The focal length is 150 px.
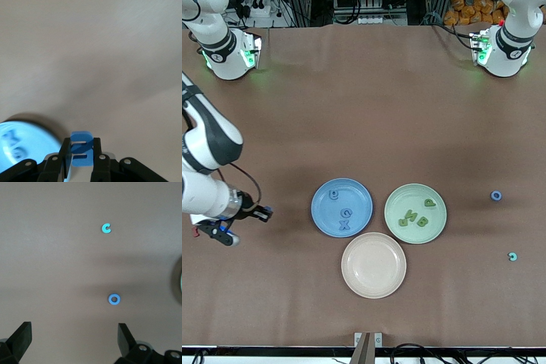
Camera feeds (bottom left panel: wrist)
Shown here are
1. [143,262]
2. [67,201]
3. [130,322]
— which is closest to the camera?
[67,201]

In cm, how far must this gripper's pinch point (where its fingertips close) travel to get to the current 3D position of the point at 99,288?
27.1

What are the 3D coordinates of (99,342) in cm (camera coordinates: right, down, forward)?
(2.6, 21.6, 45.6)

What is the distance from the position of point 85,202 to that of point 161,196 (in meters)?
0.20

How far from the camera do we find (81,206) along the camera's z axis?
392 millimetres

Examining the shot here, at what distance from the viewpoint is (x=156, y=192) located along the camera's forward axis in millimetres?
392

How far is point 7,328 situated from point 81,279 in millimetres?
281

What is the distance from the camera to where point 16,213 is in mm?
390

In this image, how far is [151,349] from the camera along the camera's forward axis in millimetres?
107

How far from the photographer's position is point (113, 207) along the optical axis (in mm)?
395

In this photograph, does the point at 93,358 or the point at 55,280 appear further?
the point at 93,358

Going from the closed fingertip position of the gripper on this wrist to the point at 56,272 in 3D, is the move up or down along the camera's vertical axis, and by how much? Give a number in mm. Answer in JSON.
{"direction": "up", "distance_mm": 65}

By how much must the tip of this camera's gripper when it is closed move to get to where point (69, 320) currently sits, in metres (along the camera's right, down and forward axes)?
(-0.046, 0.080, 0.280)

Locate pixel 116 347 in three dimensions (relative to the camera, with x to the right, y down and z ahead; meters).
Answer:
(0.081, 0.233, 0.460)

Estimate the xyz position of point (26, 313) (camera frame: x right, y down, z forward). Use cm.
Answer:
(-19.7, 12.3, 43.6)

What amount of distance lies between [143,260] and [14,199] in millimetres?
389

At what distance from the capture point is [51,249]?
408mm

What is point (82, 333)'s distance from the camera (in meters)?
0.45

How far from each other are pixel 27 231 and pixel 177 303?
1.576 feet

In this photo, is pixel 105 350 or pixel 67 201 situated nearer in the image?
pixel 67 201

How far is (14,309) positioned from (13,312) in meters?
0.01

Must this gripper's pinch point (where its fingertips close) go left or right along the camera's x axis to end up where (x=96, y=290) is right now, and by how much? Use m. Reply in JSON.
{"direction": "right", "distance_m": 0.034}

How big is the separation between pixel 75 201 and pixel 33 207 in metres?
0.12

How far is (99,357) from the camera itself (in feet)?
1.52

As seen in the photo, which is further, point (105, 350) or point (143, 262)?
point (105, 350)

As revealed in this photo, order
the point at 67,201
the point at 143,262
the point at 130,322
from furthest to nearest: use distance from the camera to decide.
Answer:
the point at 130,322, the point at 143,262, the point at 67,201

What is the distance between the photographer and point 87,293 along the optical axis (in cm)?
43.2
